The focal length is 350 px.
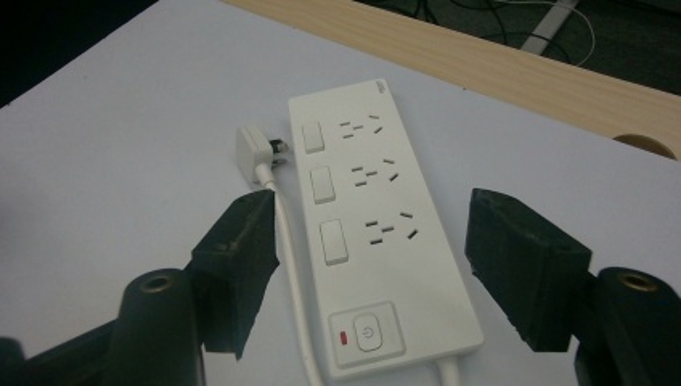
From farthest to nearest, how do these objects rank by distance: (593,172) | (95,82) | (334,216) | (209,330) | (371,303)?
(95,82), (593,172), (334,216), (371,303), (209,330)

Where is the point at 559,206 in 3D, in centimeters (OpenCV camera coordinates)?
(15.3, 1.0, 24.2)

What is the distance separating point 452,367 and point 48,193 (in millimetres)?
346

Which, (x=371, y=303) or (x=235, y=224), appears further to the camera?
(x=371, y=303)

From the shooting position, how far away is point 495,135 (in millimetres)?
278

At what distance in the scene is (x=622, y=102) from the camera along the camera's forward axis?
306 mm

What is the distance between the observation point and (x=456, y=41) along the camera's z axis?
14.55 inches

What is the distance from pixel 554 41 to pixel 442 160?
4.591 ft

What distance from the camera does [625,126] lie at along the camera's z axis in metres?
0.295

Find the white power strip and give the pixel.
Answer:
[378,234]

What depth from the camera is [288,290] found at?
0.234 meters

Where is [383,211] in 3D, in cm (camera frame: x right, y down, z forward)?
(2.8, 1.2, 22.8)

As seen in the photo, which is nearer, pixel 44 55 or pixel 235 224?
pixel 235 224

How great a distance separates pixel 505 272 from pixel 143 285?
78 mm

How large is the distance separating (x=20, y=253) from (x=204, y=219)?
15.0 cm

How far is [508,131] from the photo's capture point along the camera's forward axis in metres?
0.279

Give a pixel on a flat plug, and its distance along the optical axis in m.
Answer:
(252, 151), 0.254 m

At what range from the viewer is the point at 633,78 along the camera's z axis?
1192 millimetres

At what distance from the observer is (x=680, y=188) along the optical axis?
237 millimetres
